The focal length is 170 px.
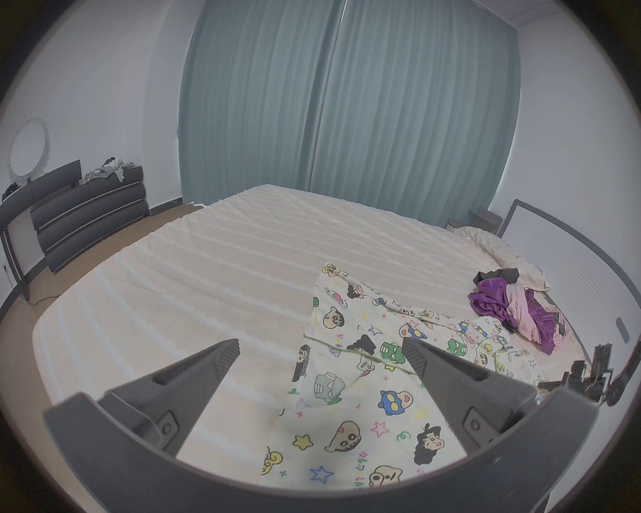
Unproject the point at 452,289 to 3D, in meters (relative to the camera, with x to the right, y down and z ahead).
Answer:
(0.434, 0.108, 0.474)

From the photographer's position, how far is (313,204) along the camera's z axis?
0.927 m

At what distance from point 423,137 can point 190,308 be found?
1.701 metres

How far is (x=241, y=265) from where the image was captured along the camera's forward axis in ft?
1.338

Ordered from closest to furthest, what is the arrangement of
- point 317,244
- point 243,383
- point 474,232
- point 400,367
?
point 243,383 < point 400,367 < point 317,244 < point 474,232

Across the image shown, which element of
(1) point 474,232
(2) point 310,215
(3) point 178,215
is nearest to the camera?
(2) point 310,215

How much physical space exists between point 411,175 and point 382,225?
2.597 ft

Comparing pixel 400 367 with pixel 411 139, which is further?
pixel 411 139

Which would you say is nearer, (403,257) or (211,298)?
(211,298)

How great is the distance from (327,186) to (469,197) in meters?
1.369

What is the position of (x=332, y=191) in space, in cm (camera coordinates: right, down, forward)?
(10.6, -56.0, 144.9)

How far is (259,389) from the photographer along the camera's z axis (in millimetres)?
193

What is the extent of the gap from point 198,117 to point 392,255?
2142mm

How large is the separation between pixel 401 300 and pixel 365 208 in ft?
2.633

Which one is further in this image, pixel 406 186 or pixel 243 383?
pixel 406 186

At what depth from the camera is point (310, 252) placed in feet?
1.681

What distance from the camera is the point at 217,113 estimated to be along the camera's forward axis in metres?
1.196

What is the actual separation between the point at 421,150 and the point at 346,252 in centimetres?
126.0

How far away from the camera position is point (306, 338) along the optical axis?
0.274 m

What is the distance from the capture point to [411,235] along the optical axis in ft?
2.651

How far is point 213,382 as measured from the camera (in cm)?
6.4

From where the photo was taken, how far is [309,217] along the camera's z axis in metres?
0.759

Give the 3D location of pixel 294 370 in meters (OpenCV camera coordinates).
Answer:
(-0.037, 0.169, 0.227)
